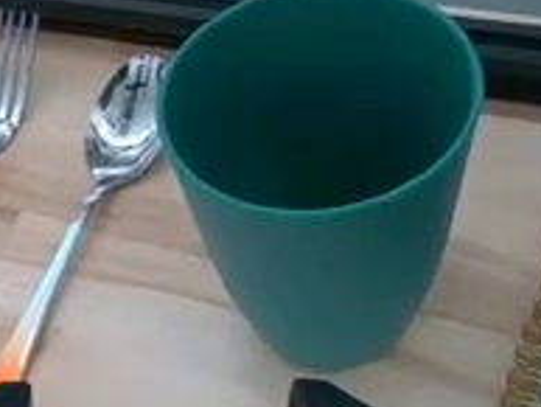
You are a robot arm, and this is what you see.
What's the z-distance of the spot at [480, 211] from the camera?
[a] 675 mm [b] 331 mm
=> [b] 331 mm
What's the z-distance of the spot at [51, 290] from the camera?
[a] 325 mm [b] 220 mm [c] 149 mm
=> [a] 325 mm
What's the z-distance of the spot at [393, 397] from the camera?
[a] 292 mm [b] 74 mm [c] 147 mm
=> [a] 292 mm
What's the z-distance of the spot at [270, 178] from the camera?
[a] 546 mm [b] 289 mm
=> [b] 289 mm
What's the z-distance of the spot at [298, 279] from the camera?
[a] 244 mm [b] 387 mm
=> [a] 244 mm
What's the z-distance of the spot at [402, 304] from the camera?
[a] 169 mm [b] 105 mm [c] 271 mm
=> [c] 271 mm
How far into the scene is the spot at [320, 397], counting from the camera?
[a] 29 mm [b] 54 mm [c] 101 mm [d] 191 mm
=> [c] 101 mm
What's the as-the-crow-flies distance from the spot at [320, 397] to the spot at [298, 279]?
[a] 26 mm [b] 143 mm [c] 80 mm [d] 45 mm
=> [b] 143 mm
